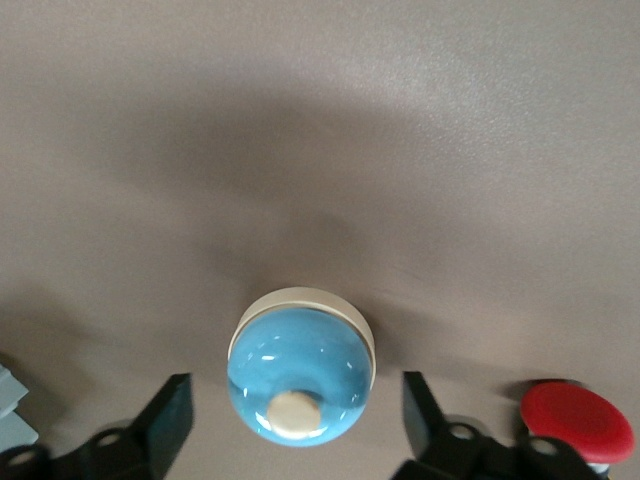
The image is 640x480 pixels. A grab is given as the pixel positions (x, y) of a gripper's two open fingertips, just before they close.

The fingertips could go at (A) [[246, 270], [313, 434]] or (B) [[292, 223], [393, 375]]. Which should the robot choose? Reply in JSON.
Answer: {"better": "A", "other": "slips"}

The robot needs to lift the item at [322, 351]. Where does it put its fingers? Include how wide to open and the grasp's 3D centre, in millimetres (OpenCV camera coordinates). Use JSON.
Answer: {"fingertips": [[207, 335], [395, 371]], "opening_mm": 81, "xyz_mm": [-9, 47, 163]}

